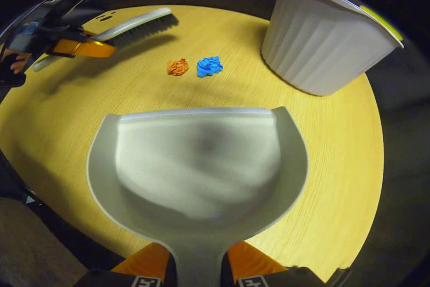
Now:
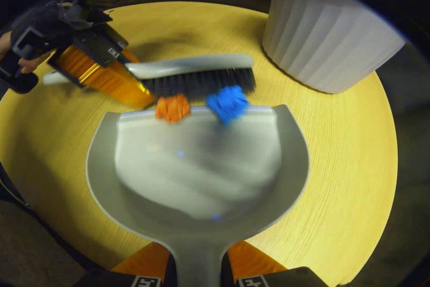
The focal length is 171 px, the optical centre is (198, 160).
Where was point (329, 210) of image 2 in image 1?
[320, 201]
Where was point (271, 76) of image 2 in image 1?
[268, 81]
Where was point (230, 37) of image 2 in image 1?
[232, 44]
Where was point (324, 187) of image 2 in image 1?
[315, 181]
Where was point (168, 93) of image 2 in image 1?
moved
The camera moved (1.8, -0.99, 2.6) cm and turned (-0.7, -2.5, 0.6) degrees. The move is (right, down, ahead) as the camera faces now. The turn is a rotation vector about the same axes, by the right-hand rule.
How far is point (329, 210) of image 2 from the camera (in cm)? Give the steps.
Match in image 1: (320, 201)
Lens distortion: too large to triangulate
Depth by eye ~ 17.5 cm
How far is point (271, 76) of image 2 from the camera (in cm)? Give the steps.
Match in image 1: (268, 81)
Lens distortion: too large to triangulate
Depth by eye ~ 23.1 cm
